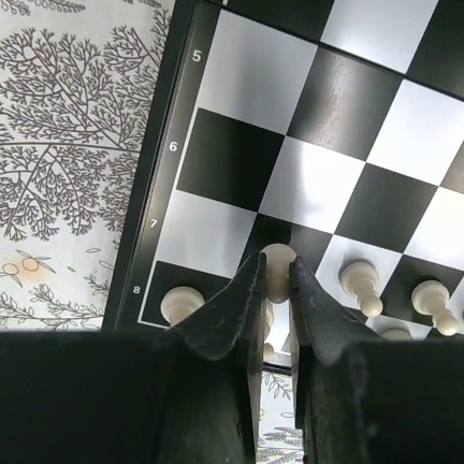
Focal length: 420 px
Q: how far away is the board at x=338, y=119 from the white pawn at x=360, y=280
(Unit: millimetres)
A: roughly 65 millimetres
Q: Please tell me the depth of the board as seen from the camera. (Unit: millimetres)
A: roughly 147 millimetres
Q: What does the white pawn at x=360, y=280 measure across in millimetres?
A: roughly 13 millimetres
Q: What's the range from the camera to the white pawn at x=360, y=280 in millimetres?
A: roughly 168 millimetres
